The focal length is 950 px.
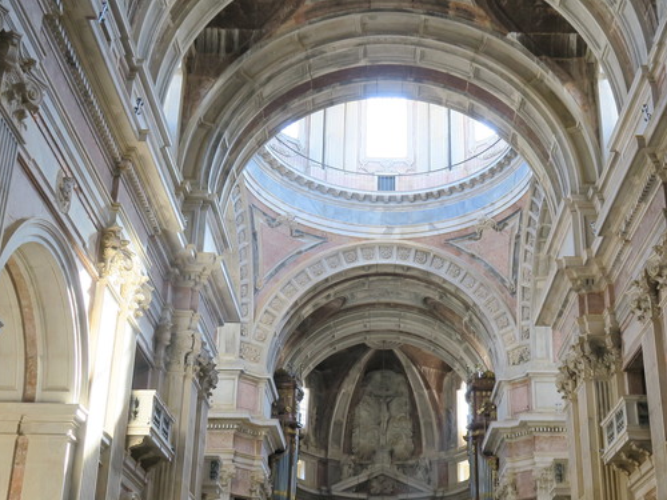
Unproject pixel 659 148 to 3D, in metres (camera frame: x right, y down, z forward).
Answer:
(4.61, -1.43, 13.28)

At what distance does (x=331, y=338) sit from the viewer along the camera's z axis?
117 ft

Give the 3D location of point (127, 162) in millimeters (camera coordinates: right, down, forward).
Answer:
(-2943, -1244, 13960)

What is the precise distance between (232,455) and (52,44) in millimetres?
18709

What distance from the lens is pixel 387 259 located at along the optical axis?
30586 millimetres

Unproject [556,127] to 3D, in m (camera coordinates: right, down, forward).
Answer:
(4.32, -2.36, 18.30)

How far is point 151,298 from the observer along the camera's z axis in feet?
49.2

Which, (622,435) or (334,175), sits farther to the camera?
(334,175)

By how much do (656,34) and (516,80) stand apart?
5492 mm

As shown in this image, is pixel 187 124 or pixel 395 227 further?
pixel 395 227

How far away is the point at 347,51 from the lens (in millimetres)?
19511

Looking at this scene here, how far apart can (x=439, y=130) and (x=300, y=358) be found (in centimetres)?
971

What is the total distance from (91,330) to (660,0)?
9.35 m

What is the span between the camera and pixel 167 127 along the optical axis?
1613 cm

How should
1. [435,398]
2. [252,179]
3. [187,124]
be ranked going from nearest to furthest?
[187,124] < [252,179] < [435,398]

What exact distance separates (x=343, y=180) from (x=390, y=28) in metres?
13.5

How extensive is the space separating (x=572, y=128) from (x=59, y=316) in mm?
10633

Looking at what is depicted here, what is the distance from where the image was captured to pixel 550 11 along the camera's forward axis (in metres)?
17.8

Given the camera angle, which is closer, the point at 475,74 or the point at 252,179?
the point at 475,74

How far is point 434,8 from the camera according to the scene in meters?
18.5

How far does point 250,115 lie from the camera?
64.1 ft

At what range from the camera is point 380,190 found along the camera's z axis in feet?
106

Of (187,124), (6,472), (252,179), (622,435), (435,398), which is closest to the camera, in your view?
(6,472)
